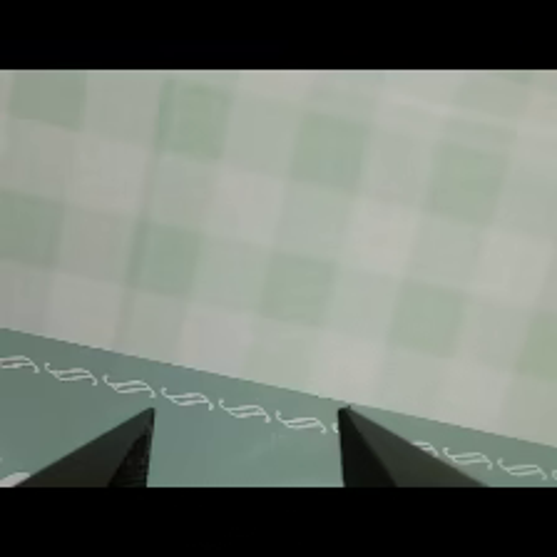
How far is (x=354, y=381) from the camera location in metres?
0.344

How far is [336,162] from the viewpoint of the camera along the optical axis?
0.330 meters

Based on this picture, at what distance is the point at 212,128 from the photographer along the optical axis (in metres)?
0.326

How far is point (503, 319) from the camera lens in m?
0.343

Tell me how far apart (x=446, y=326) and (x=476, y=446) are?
0.248 ft

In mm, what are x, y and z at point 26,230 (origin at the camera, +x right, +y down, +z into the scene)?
(-126, -47, 334)

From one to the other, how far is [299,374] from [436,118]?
0.168 metres

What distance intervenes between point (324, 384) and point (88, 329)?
0.479ft

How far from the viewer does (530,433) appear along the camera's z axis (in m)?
0.347

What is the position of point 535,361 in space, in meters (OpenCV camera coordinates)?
(0.177, 0.031, 0.344)

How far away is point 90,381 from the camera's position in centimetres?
34.5

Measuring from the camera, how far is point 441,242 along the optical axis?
336 mm

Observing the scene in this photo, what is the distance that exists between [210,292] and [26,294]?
0.358 ft

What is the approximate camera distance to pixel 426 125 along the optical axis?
12.87 inches

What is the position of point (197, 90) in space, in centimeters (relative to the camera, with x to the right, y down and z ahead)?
(-2.5, -12.4, 32.2)

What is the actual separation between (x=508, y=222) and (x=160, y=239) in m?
0.206

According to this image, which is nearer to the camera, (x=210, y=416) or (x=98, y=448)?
(x=98, y=448)

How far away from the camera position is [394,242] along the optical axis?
33.6 cm

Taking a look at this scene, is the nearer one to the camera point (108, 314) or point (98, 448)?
point (98, 448)

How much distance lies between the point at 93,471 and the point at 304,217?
22.8cm
